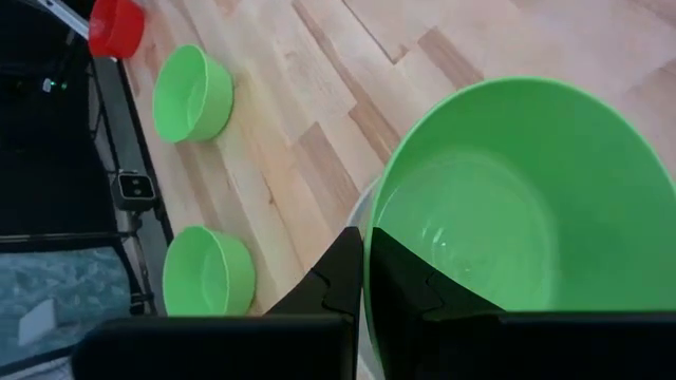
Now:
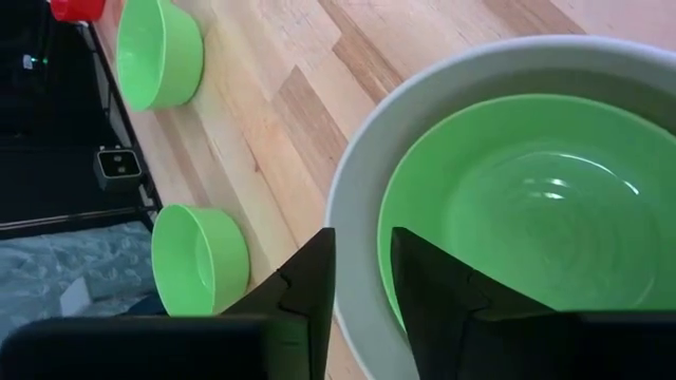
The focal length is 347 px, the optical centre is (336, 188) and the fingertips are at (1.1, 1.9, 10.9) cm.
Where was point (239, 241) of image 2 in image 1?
[248, 263]
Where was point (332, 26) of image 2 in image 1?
[349, 96]
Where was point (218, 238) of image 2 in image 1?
[232, 257]
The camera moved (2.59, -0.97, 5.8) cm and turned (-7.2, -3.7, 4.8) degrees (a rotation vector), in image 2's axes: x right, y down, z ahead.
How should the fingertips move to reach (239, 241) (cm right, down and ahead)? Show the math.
Same point in image 1: (248, 263)
Lens distortion: small
Without the rotation = (248, 263) rotated by (7.2, 3.7, -4.8) degrees = (278, 224)
Disparity in x = 278 − 239 = 39 px
Pixels from centre = 278 − 336 = -58 px
Depth = (focal length × move right − pixels from centre × move ahead) / disparity = (347 × 2.59 − (-58) × 5.8) / 39 = (898.73 − (-336.4)) / 39 = 1235.13 / 39 = 31.7 cm
Right of the camera = (x − centre x) × depth / focal length = (239 − 336) × 31.7 / 347 = -8.9 cm
Down from the camera = (y − centre y) × depth / focal length = (241 − 188) × 31.7 / 347 = 4.8 cm
Offset = (right, down, depth) − fingertips = (-8.9, 4.8, 31.7) − (1.1, 1.9, 10.9) = (-10.0, 2.9, 20.8) cm
Between the fingers? no
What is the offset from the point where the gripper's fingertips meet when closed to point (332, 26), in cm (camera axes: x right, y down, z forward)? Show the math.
Same point in image 1: (349, 96)
Lens distortion: small
Without the rotation = (349, 96) rotated by (7.2, 3.7, -4.8) degrees = (363, 45)
Disparity in x = 363 − 332 = 31 px
Pixels from centre = 363 − 336 = 27 px
Depth = (focal length × move right − pixels from centre × move ahead) / disparity = (347 × 2.59 − 27 × 5.8) / 31 = (898.73 − 156.6) / 31 = 742.13 / 31 = 23.9 cm
Right of the camera = (x − centre x) × depth / focal length = (332 − 336) × 23.9 / 347 = -0.3 cm
Down from the camera = (y − centre y) × depth / focal length = (26 − 188) × 23.9 / 347 = -11.2 cm
Offset = (right, down, depth) − fingertips = (-0.3, -11.2, 23.9) − (1.1, 1.9, 10.9) = (-1.4, -13.1, 13.0) cm
Between the fingers? no
